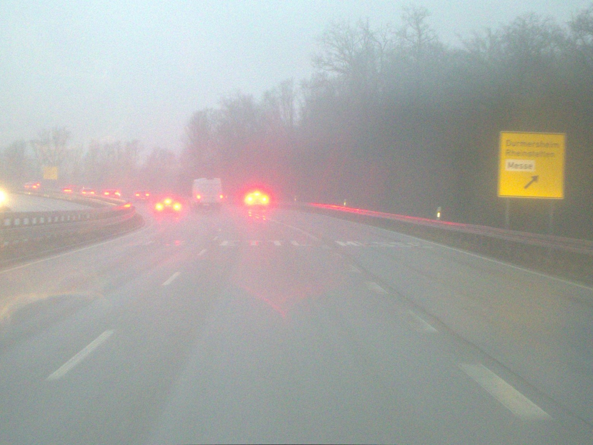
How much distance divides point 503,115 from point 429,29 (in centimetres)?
389

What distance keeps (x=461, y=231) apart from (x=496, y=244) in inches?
49.1

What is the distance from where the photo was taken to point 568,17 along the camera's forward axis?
1694 inches

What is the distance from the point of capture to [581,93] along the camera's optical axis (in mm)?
43268

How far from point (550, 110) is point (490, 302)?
269 inches

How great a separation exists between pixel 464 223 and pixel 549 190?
121 inches

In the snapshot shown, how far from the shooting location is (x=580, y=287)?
43286 millimetres

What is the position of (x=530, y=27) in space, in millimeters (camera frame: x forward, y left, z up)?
(43210, -7943, 6579)

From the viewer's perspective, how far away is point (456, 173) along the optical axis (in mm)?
44040

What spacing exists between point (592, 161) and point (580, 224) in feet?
7.13

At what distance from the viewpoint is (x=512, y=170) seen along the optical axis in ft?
143

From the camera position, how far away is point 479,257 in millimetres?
43865

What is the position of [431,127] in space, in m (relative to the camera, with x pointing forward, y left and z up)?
(44.03, -4.68, 3.25)

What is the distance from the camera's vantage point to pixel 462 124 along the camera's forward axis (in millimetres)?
43798

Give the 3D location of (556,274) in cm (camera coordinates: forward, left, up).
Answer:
(4349, -889, -176)

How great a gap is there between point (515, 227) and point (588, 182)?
291cm

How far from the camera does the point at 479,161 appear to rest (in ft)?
144

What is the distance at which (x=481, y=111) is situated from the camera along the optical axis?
43759 mm
